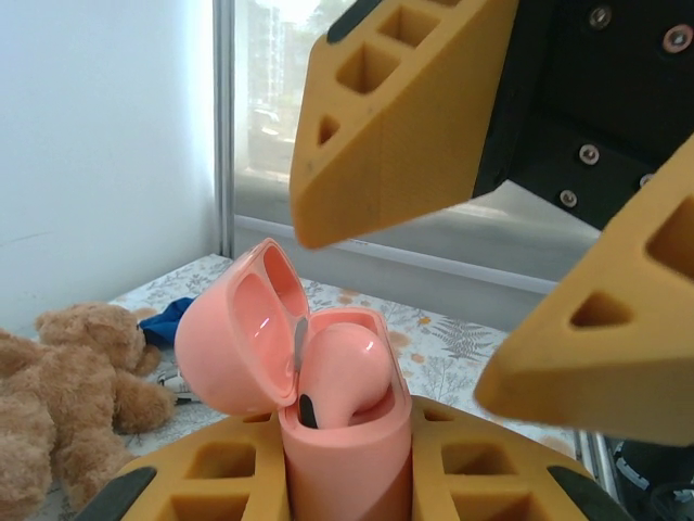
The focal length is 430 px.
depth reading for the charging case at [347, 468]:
0.06 m.
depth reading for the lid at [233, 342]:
0.06 m.
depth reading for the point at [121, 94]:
0.68 m.
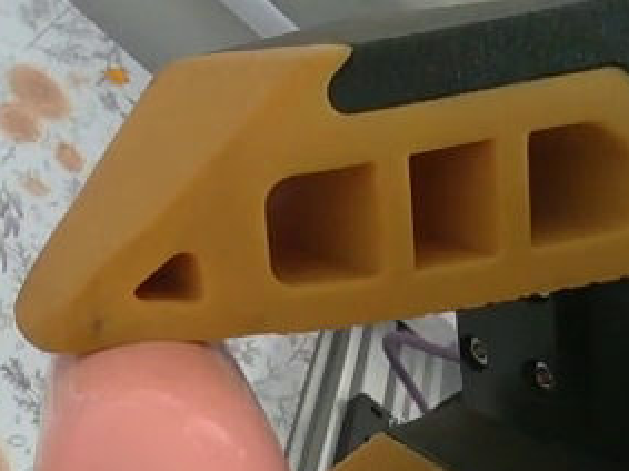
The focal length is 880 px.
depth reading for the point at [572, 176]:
0.09 m.
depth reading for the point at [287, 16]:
0.75 m.
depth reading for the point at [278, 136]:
0.08 m.
